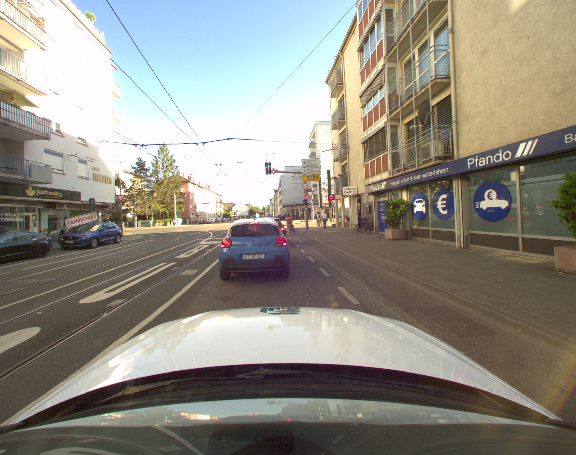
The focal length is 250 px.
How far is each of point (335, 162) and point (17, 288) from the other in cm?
2137

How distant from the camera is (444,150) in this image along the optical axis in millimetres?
8911

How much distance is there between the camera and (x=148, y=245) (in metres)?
14.3

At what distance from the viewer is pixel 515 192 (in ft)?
22.1

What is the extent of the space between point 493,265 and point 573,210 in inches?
70.3

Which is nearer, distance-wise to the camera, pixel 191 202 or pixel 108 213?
pixel 108 213

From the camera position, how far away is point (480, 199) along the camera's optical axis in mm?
7832

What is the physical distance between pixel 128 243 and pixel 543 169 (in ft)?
70.3

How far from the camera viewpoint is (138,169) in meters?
57.0

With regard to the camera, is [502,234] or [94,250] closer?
[502,234]

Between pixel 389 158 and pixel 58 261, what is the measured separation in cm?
1541

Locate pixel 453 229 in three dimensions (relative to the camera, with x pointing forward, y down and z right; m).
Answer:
(9.11, 0.05, 5.88)

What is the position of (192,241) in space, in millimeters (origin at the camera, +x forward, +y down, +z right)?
(15744, 863, -6269)

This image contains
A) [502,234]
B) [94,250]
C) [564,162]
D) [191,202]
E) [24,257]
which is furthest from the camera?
[191,202]

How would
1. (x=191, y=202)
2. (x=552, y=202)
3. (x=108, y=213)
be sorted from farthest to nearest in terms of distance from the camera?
1. (x=191, y=202)
2. (x=108, y=213)
3. (x=552, y=202)

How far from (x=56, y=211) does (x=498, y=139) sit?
27.1m

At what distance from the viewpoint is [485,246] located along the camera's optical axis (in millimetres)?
7819

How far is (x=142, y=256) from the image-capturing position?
384 inches

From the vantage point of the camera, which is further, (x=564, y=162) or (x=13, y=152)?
(x=13, y=152)

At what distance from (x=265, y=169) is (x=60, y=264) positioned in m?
16.7

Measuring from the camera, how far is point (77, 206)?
20.6 metres

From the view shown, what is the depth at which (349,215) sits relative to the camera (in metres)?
19.1

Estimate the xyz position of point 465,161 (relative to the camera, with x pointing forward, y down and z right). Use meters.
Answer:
(7.58, -2.00, 5.34)
